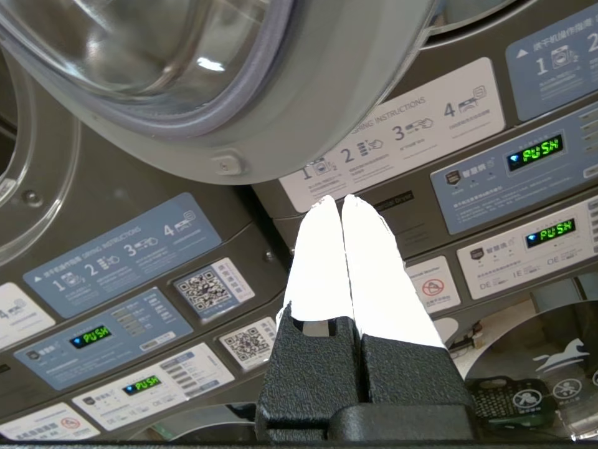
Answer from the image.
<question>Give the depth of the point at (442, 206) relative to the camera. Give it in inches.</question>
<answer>Approximately 22.2 in.</answer>
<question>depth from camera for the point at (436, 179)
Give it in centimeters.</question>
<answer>Approximately 54.2 cm.</answer>
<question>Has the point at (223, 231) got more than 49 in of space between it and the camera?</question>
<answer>Nope.</answer>
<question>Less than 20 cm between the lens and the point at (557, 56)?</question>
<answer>Nope.</answer>
